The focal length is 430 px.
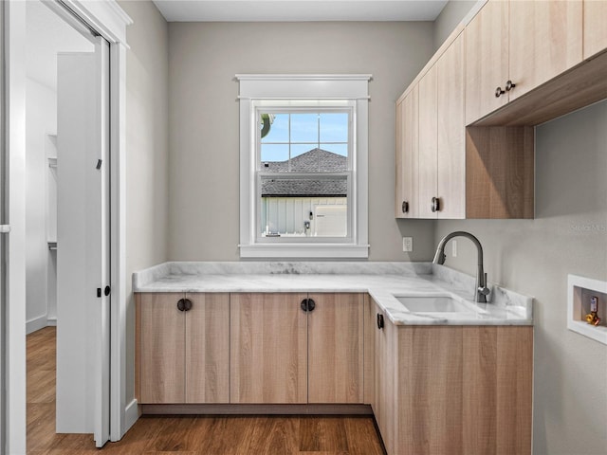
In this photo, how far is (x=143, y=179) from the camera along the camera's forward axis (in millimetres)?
2770

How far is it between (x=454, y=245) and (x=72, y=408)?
8.23 ft

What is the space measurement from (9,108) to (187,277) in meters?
1.78

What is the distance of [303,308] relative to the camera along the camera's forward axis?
2615 mm

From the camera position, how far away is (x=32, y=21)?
111 inches

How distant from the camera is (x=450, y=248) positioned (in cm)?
289

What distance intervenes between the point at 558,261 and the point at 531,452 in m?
0.88

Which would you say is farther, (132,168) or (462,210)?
(132,168)

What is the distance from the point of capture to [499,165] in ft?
6.12

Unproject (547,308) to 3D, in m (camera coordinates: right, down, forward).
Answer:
(1.01, 0.34, 1.77)

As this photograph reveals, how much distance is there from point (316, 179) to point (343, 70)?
85 cm

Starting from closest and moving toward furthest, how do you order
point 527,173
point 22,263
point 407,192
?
point 22,263
point 527,173
point 407,192

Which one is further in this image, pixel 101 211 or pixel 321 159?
pixel 321 159

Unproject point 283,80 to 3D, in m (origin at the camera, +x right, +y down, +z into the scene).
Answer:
(-0.15, -1.12, 3.21)

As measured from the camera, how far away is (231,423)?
8.61 feet

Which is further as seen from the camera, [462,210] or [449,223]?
[449,223]

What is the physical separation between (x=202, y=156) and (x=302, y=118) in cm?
83

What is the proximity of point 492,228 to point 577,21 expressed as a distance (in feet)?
4.29

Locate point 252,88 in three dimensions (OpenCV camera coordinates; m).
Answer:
(-0.38, -1.05, 3.22)

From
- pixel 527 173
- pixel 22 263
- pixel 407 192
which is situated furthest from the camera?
pixel 407 192

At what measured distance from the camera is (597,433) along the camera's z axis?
1.49 metres

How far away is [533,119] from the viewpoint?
1742mm

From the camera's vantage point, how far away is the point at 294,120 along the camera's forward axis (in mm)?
3330
